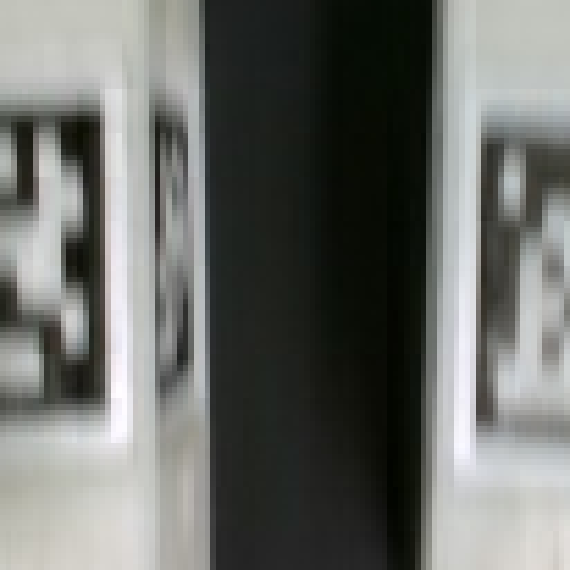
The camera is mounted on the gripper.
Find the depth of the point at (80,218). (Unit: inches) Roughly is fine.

Close to 4 in.

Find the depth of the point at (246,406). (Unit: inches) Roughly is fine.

Close to 5 in.

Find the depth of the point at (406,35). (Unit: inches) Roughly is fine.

Close to 5 in.

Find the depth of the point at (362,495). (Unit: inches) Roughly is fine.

Close to 5 in.

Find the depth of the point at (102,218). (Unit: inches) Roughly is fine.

Close to 4 in.

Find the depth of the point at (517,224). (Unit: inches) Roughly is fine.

Close to 4 in.

